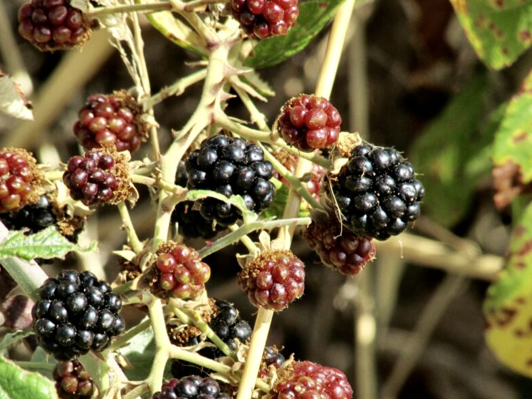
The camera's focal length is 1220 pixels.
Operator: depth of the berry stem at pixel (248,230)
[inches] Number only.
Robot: 9.0
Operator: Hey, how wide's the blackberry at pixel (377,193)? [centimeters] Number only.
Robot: 1.8
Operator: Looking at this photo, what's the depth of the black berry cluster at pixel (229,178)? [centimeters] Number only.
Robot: 23.3
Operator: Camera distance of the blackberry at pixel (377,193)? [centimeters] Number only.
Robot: 23.2
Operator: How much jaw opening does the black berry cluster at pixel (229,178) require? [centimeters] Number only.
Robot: 1.7
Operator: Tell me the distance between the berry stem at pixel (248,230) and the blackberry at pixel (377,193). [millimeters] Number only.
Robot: 26
